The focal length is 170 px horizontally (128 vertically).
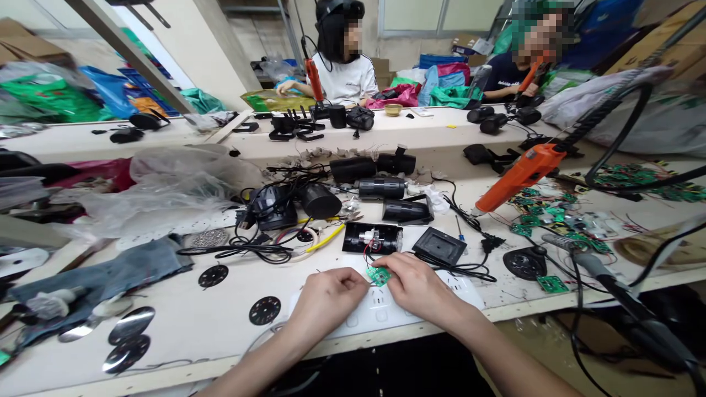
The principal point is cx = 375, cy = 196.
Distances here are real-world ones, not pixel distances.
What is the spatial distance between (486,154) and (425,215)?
422mm

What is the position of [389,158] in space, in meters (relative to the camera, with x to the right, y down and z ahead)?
(0.040, -0.144, 0.493)

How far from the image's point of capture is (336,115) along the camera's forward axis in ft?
2.496

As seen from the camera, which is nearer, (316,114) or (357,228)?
(357,228)

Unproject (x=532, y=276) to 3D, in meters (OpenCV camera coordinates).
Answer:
(0.284, 0.193, 0.317)

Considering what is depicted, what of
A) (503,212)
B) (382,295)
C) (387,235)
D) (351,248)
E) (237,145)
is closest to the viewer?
(382,295)

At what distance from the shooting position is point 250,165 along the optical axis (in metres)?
0.483

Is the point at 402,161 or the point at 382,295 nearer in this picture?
the point at 382,295

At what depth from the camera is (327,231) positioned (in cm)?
38.7

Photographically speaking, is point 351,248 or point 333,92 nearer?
point 351,248

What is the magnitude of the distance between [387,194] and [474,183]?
28.5cm

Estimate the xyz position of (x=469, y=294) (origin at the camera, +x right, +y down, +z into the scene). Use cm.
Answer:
(14.8, 20.5, 27.4)

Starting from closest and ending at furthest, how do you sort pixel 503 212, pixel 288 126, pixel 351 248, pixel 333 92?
pixel 351 248, pixel 503 212, pixel 288 126, pixel 333 92

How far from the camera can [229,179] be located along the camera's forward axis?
469 mm

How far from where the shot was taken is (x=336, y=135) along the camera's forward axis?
29.41 inches

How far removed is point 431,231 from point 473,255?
0.102 m

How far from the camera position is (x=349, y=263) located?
335mm

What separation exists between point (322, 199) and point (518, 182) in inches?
12.66

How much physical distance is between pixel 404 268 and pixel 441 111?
1.119 meters

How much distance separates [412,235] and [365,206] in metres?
0.146

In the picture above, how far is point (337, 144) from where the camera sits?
2.234ft

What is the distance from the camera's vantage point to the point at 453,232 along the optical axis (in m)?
0.387

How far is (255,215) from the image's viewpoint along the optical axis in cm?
32.6
